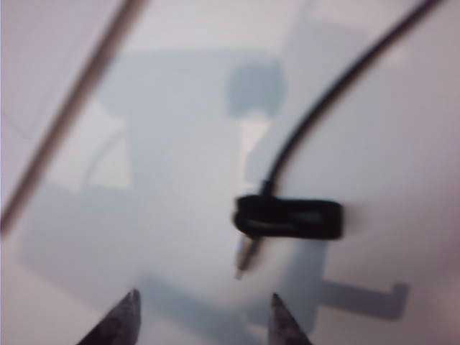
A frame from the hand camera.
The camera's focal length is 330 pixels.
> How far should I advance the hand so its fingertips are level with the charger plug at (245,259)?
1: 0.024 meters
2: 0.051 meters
2
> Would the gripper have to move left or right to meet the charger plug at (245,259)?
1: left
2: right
2
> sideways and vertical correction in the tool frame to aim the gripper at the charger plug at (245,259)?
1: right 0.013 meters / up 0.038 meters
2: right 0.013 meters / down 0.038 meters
2
